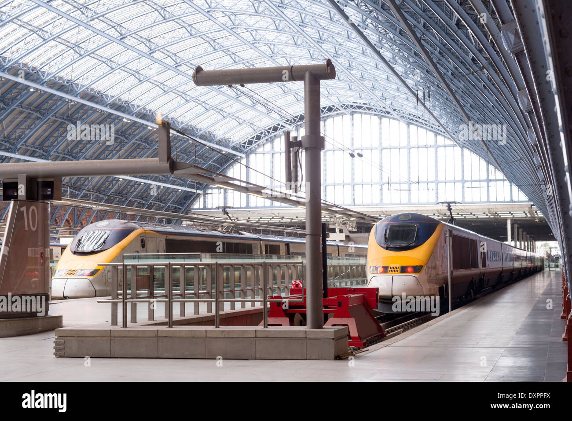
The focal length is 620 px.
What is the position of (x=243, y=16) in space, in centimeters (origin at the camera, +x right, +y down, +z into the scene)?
(-279, -1290, 4084)

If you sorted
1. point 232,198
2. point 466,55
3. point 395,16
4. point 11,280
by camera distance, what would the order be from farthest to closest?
point 232,198 → point 395,16 → point 466,55 → point 11,280

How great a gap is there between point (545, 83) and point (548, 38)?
1.18 metres

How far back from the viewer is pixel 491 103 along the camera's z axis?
64.8 feet

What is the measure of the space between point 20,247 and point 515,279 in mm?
41354

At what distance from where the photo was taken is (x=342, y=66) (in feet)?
153

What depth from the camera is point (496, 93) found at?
58.9ft

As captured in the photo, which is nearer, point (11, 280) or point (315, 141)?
point (315, 141)

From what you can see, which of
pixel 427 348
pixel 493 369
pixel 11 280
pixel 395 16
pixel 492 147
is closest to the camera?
pixel 493 369

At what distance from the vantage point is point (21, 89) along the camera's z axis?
39.8 meters

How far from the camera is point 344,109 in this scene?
6331 cm

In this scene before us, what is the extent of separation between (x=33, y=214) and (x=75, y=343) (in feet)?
14.2

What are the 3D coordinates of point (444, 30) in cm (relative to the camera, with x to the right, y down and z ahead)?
(518, -590, 2016)

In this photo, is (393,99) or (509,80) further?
(393,99)

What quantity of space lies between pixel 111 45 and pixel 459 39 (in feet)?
90.1

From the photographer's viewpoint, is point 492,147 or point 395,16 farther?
point 492,147

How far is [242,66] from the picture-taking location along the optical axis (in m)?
48.7

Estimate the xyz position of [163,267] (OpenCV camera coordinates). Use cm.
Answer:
(-227, 105, 1140)

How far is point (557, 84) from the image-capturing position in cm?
409

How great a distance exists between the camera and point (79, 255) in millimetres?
23891

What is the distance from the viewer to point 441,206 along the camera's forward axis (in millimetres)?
58688

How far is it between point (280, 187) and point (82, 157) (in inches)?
946

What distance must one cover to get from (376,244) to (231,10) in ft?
75.3
